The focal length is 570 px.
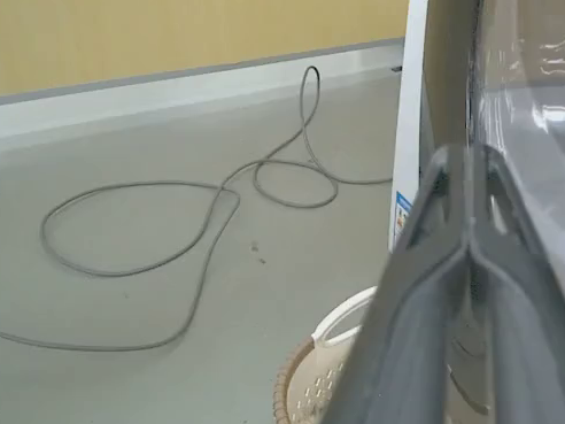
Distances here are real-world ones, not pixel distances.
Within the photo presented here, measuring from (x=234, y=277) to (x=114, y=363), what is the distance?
0.554 feet

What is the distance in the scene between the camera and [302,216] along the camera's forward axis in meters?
0.908

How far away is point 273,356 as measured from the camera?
719 mm

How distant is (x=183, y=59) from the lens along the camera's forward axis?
3.663 feet

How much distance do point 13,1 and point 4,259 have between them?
0.388m

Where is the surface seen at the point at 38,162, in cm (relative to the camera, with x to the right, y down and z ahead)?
(-37.8, -8.5, 104.1)

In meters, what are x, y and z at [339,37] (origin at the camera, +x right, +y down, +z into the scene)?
(0.113, -0.378, 1.217)

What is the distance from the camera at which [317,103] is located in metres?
1.179

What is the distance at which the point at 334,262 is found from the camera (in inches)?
32.61

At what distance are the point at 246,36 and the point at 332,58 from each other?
21.6cm

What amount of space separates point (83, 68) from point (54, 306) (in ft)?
1.456

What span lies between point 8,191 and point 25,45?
230mm

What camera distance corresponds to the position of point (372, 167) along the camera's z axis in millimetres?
1000

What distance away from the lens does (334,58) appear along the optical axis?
126.1 centimetres

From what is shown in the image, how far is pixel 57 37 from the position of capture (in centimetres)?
101.3

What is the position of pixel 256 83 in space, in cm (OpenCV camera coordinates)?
(-5.6, -26.8, 122.0)

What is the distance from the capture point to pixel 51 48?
3.347 feet

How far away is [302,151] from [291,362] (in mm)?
559
